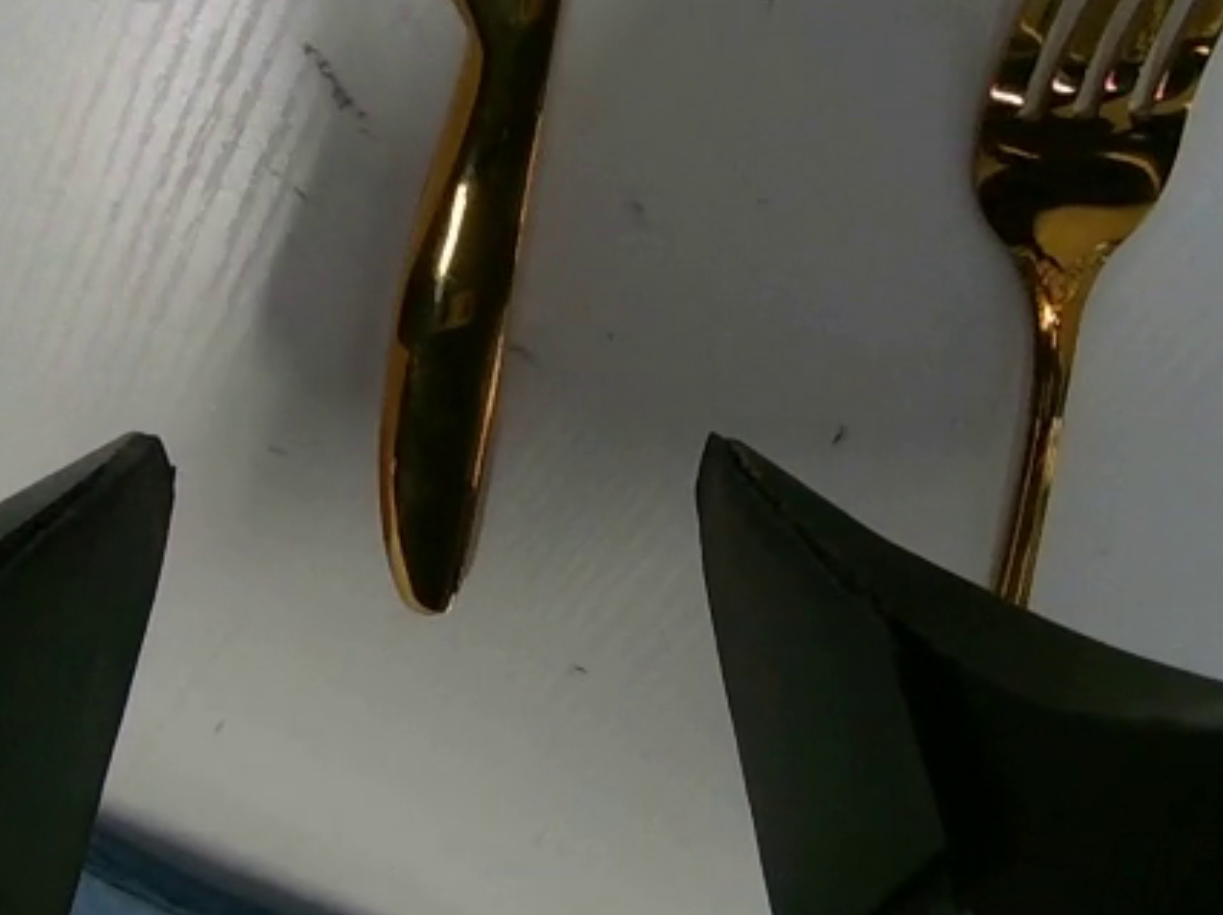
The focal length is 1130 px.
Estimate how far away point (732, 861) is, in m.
0.213
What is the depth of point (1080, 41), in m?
0.145
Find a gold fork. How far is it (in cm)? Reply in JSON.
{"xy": [1071, 165], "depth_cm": 15.1}
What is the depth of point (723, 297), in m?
0.165
